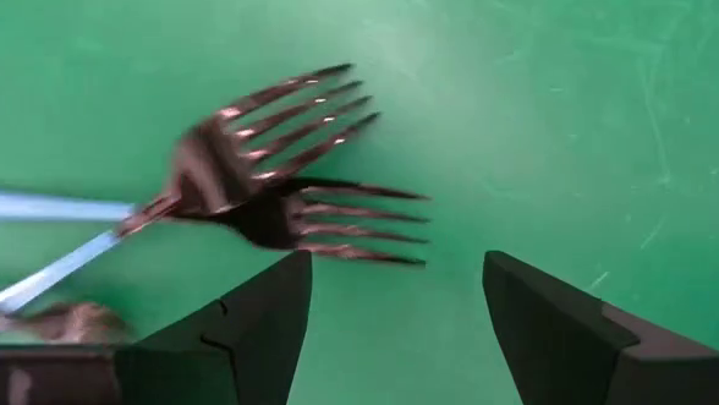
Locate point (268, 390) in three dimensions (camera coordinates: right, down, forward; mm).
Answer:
(-17, 35, 74)

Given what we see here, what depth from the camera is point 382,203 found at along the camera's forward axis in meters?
0.14

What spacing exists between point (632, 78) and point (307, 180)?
0.12m

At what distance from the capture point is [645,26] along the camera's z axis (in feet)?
0.43

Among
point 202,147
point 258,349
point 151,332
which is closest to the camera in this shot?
point 258,349

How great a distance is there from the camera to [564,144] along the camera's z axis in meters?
0.14

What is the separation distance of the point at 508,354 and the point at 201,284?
0.10m

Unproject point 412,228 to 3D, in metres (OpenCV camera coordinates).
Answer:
(0.019, 0.009, 0.140)

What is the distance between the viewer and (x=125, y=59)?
13.4 cm

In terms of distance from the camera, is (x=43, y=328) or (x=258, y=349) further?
(x=43, y=328)

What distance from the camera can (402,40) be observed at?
5.22 inches

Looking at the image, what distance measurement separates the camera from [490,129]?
136 millimetres

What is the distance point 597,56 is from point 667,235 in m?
0.07

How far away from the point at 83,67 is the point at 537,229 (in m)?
0.17

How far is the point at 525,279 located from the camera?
0.08 m

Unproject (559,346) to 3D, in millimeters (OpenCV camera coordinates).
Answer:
(37, 26, 72)

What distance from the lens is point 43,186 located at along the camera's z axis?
0.14 m

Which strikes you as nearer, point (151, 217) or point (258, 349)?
point (258, 349)

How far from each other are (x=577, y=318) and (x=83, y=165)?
0.15 m

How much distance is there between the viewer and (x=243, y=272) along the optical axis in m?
0.14

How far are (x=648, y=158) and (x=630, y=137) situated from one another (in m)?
0.01

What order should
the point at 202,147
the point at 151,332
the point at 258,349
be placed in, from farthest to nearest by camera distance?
the point at 151,332 → the point at 202,147 → the point at 258,349

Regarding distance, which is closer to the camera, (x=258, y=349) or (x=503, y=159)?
(x=258, y=349)
